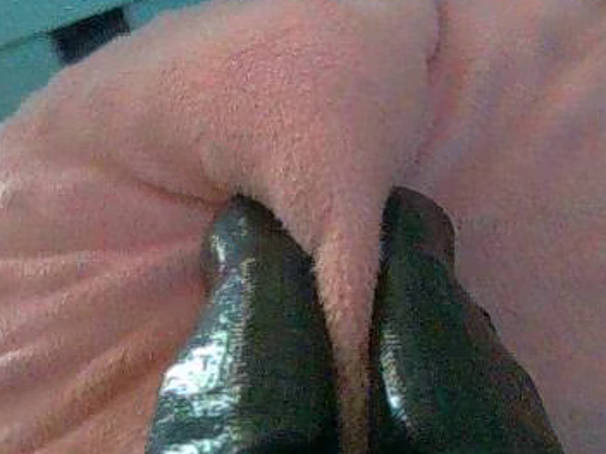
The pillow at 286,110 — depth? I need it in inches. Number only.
3.4
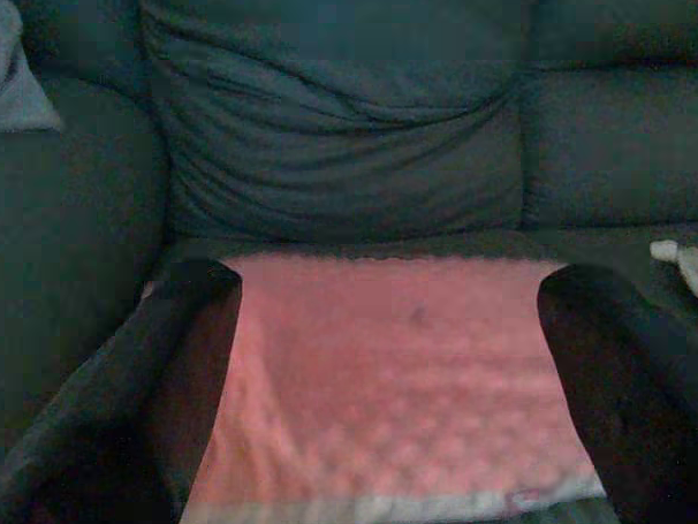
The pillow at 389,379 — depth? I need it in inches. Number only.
11.5
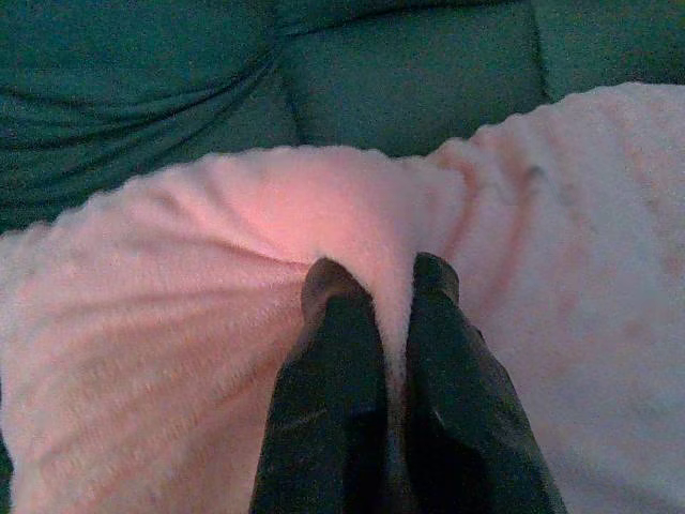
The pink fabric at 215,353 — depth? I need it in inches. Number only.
4.0
